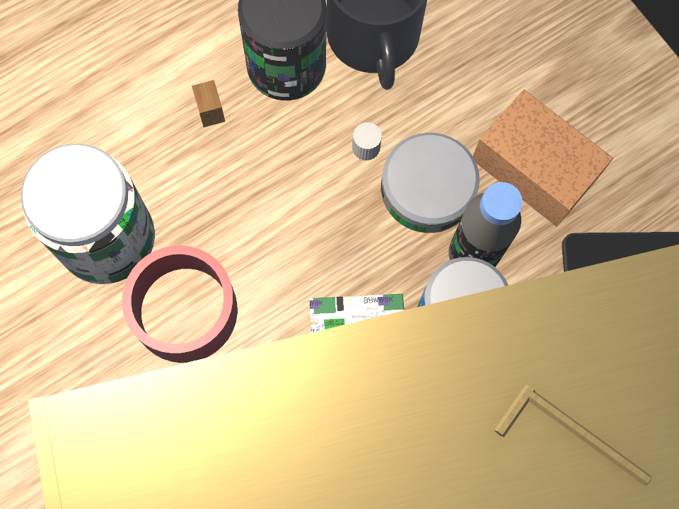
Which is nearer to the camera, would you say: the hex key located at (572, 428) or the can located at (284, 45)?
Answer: the hex key
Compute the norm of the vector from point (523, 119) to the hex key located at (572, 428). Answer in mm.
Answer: 410 mm
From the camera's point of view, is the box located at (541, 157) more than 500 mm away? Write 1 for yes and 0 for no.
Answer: 1
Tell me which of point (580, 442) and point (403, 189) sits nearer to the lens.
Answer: point (580, 442)
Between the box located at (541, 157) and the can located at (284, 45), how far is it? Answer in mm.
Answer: 239 mm
